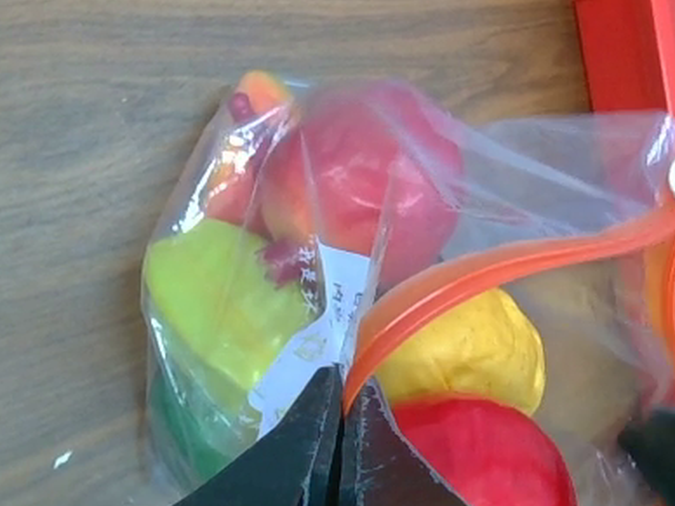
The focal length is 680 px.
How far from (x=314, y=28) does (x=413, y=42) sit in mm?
61

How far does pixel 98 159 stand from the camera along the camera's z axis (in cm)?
32.4

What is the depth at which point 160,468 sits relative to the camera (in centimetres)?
32.6

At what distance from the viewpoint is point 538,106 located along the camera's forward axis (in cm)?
42.8

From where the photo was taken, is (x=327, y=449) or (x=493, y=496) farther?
(x=493, y=496)

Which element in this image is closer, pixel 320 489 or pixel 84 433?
pixel 320 489

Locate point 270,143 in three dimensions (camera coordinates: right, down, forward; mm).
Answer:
(-31, -52, 327)

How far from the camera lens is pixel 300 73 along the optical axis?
0.366 meters

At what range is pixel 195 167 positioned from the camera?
0.323 m

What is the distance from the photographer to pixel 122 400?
1.056ft

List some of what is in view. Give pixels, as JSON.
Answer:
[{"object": "green fruit", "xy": [227, 312]}, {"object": "orange-red zipper", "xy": [514, 265]}]

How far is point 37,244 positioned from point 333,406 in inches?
9.32

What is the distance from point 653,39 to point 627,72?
34 mm

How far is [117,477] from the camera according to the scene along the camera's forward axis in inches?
12.56

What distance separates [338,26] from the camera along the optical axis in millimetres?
376

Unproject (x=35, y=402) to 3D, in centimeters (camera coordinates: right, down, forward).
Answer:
(-13.4, 6.7, 30.8)

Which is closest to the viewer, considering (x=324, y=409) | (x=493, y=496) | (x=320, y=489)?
(x=320, y=489)

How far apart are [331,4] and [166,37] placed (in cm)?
9.3
